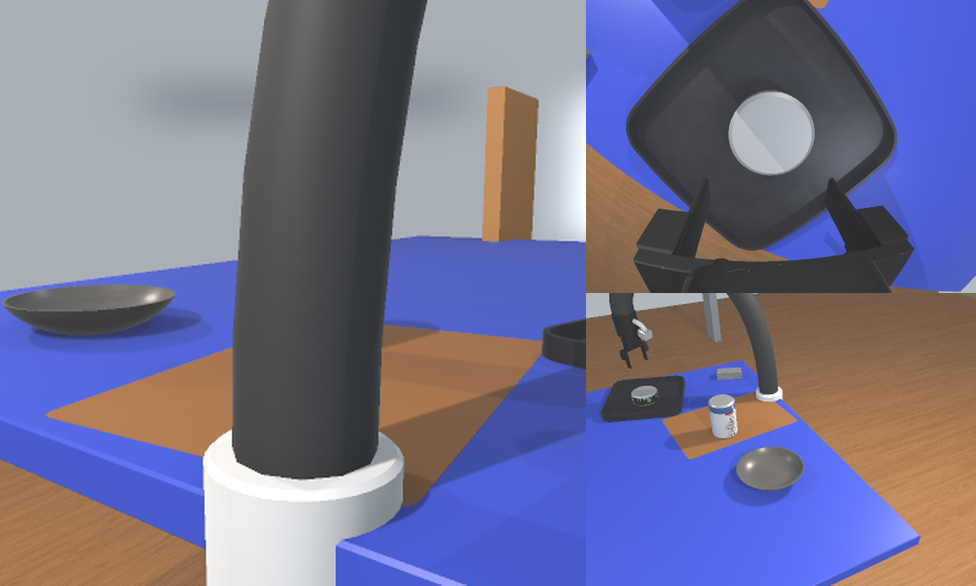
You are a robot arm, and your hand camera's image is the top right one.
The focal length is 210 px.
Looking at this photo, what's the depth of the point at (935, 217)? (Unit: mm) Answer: Looks like 325 mm.
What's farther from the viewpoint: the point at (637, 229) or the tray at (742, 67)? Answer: The point at (637, 229) is more distant.
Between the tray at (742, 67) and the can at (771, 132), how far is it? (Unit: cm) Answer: Roughly 7.8 cm.
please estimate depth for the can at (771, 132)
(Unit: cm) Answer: I'd say 19.6 cm.
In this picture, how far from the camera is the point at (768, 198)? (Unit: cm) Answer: Roughly 26.0 cm from the viewpoint.
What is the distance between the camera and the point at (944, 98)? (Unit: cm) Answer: Depth: 24.7 cm.
